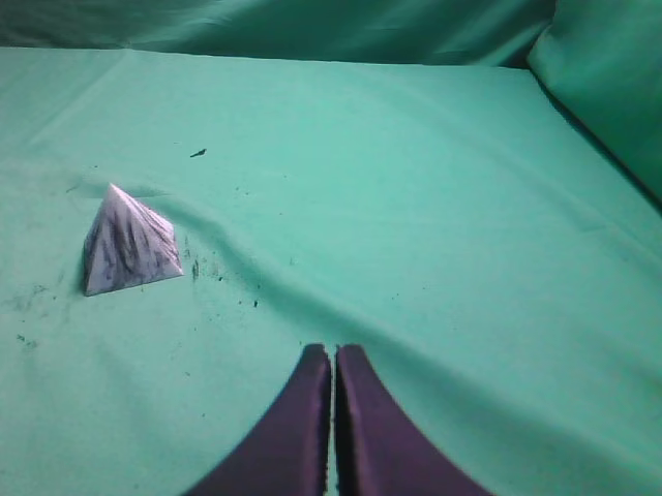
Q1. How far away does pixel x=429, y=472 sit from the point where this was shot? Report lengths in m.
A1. 0.065

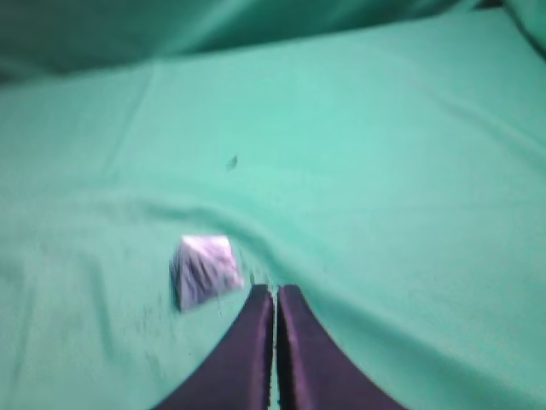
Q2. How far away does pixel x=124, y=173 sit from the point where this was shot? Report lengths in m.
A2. 0.511

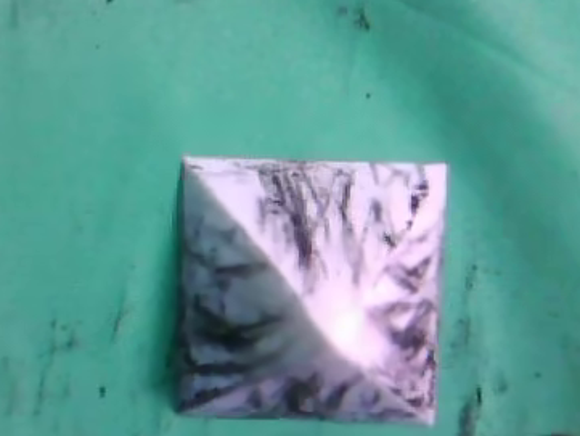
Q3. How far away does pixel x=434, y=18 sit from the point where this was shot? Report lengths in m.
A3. 0.189

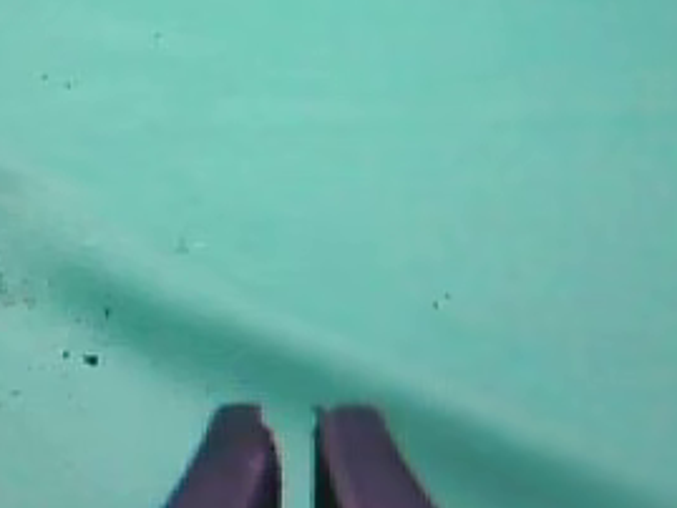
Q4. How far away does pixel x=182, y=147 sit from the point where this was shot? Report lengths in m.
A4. 0.381

